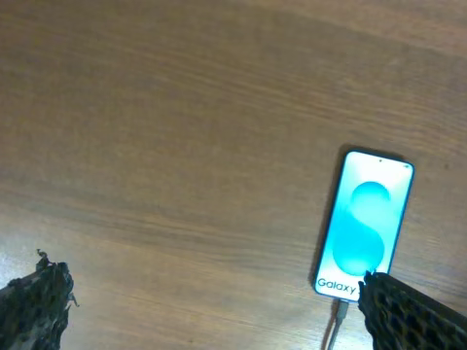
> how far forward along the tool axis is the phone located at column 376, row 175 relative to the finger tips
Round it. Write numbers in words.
twenty-three centimetres
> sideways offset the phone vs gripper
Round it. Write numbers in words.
sixteen centimetres to the right
